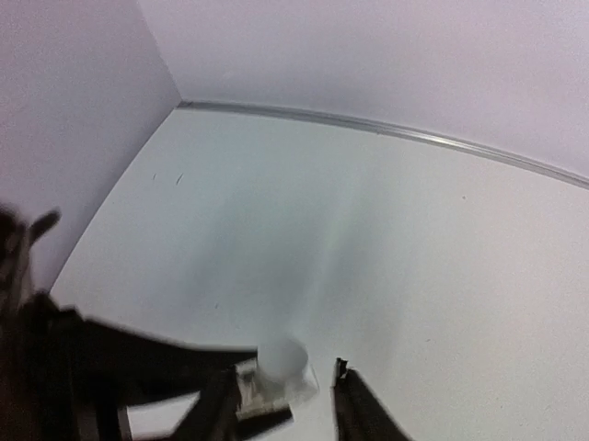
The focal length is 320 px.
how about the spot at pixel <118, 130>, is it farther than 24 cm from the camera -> yes
